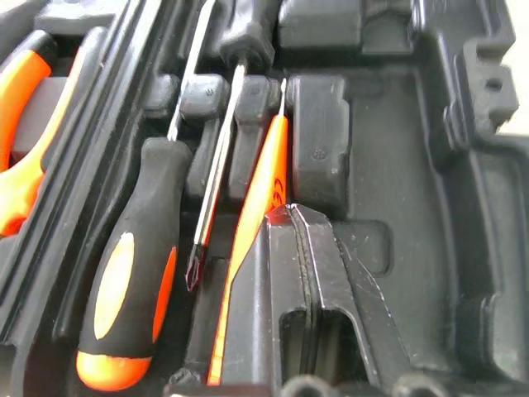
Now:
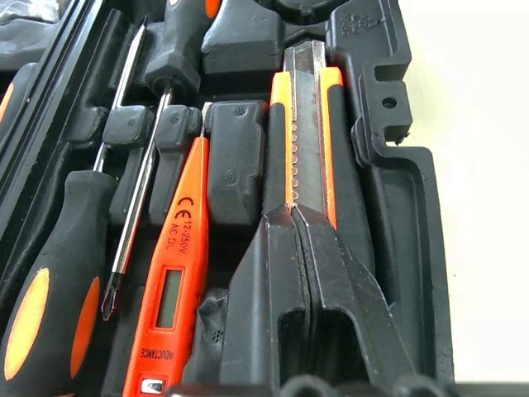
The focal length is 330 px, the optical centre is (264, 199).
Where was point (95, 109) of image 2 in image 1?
[168, 78]
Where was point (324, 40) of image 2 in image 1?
[410, 15]
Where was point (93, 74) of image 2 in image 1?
[165, 41]
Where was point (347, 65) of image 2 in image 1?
[438, 44]
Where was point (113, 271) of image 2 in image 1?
[195, 242]
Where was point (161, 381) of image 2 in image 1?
hidden
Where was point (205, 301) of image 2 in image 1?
hidden
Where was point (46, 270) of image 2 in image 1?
[130, 234]
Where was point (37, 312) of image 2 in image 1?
[123, 276]
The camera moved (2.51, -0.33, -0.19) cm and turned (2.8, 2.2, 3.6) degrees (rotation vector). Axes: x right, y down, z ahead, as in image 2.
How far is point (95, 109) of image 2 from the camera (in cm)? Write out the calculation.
Match in image 1: (168, 78)
Lens distortion: small
Without the rotation = (168, 78) rotated by (-2.8, -2.2, -3.6) degrees = (149, 101)
Parallax in x = 149 - 95 = 54 px
Pixels from centre = 149 - 264 = -115 px
Depth = (focal length * move right - pixels from centre * move ahead) / parallax = (330 * 2.51 - (-115) * (-0.19)) / 54 = (828.3 - 21.85) / 54 = 806.45 / 54 = 14.9 cm
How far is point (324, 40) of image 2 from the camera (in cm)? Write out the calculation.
Match in image 1: (410, 15)
Lens distortion: small
Without the rotation = (410, 15) rotated by (-2.8, -2.2, -3.6) degrees = (381, 30)
Parallax in x = 381 - 324 = 57 px
Pixels from centre = 381 - 264 = 117 px
Depth = (focal length * move right - pixels from centre * move ahead) / parallax = (330 * 2.51 - 117 * (-0.19)) / 57 = (828.3 - (-22.23)) / 57 = 850.53 / 57 = 14.9 cm
